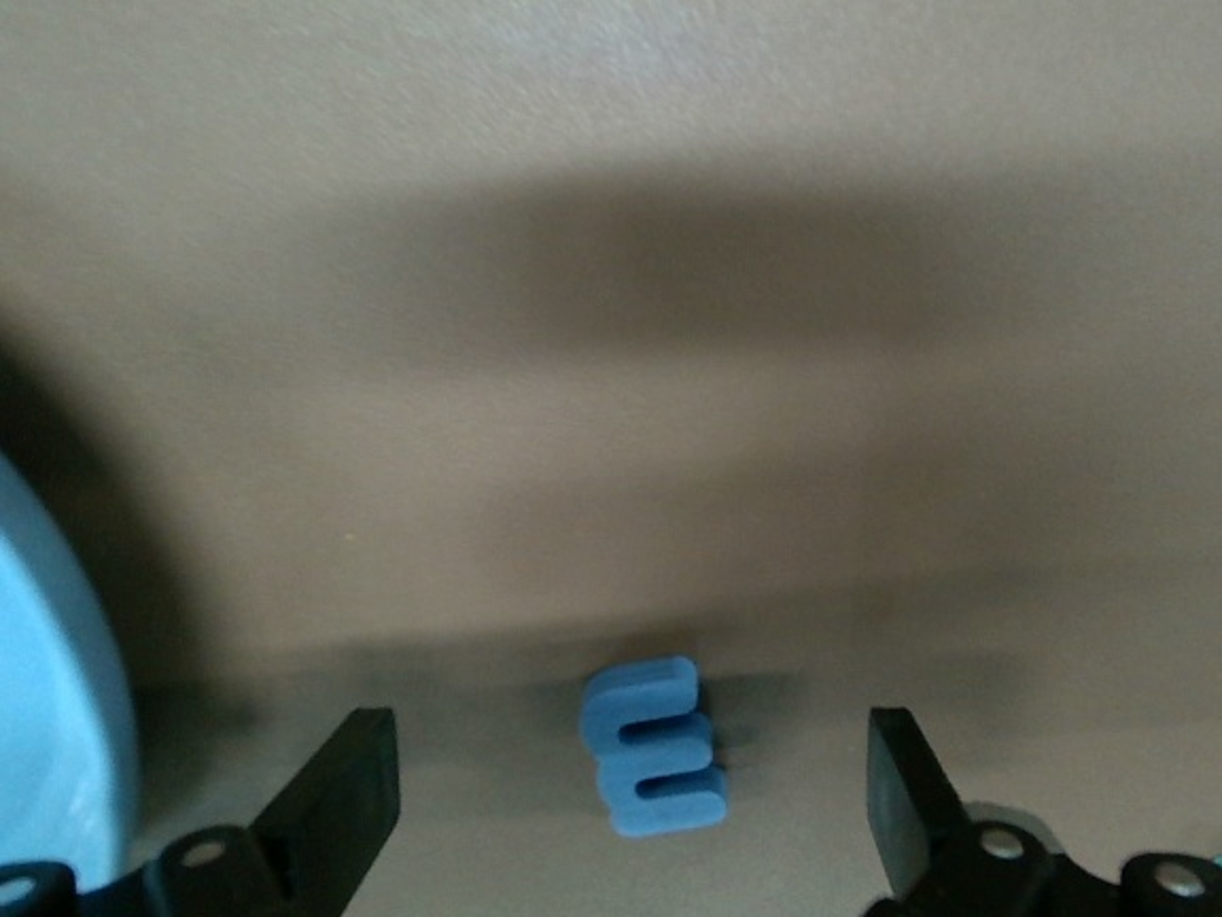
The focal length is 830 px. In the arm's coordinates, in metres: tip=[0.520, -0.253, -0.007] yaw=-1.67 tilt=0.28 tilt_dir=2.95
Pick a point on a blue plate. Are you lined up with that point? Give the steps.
Blue plate: at (68, 735)
Going straight down, the gripper lands at: (633, 727)
Error right in the image ≈ -0.098 m
Error up in the image ≈ 0.014 m
Image right, in the arm's axes = (cos(yaw), sin(yaw)) = (cos(-1.67), sin(-1.67)) = (-0.099, -0.995)
Image up, in the arm's axes = (-sin(yaw), cos(yaw)) = (0.995, -0.099)
Move = error right × image right + error up × image up = -0.098 × (-0.099, -0.995) + 0.014 × (0.995, -0.099) = (0.024, 0.096) m
Target = tip + move = (0.520, -0.253) + (0.024, 0.096) = (0.544, -0.157) m
Distance to move = √(0.024² + 0.096²) = 0.099 m
Lined up (within 0.02 m)? 0.099 ≥ 0.02, so no
